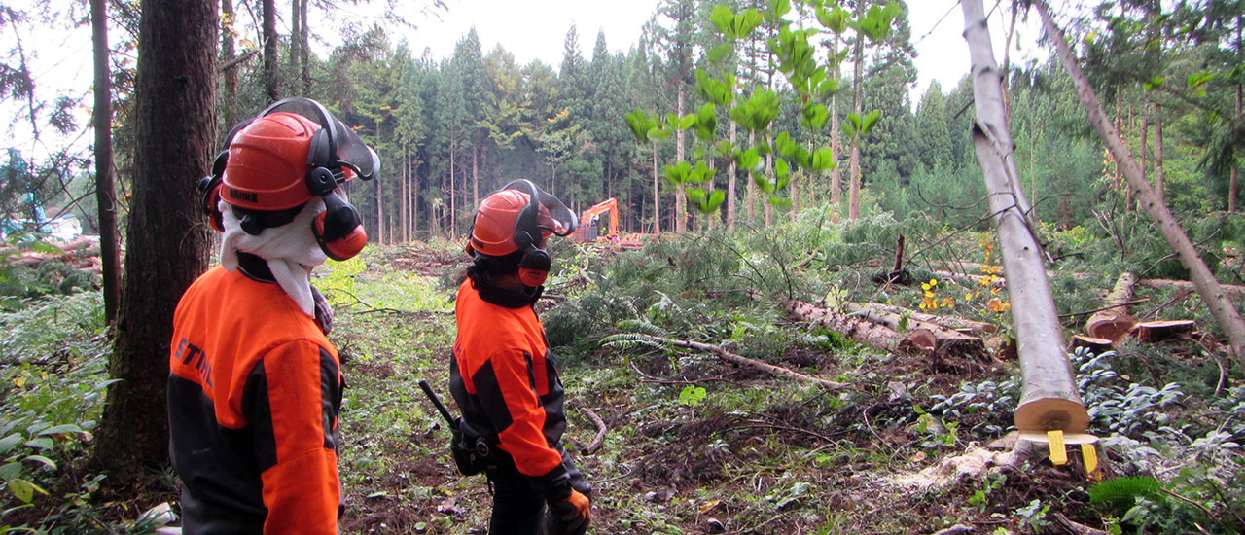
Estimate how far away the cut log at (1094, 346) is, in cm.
519.7
